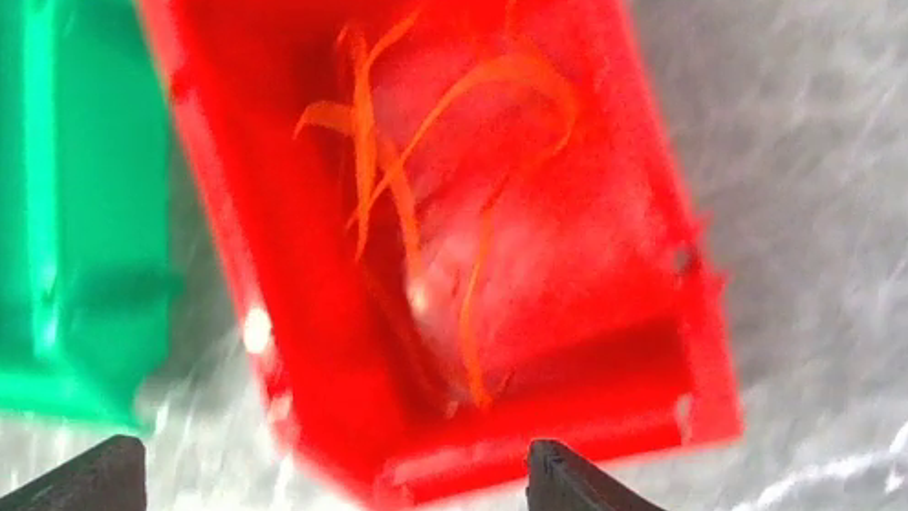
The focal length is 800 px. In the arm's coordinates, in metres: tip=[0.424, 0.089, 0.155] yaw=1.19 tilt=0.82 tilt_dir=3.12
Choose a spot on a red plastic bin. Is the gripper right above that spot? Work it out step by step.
Red plastic bin: pixel (517, 334)
Going straight down, the gripper lands at: (487, 364)
Error right in the image: about 0.010 m
Error up in the image: about 0.010 m
Image right, in the arm's axes = (cos(yaw), sin(yaw)) = (cos(1.19), sin(1.19)) = (0.372, 0.928)
Image up, in the arm's axes = (-sin(yaw), cos(yaw)) = (-0.928, 0.372)
Move = error right * image right + error up * image up = 0.010 * (0.372, 0.928) + 0.010 * (-0.928, 0.372) = (-0.006, 0.013) m
Goal = tip + move = (0.424, 0.089) + (-0.006, 0.013) = (0.418, 0.102) m
Length of the move = sqrt((-0.006)^2 + 0.013^2) = 0.014 m
Lined up (within 0.02 m)? 0.014 < 0.02, so yes
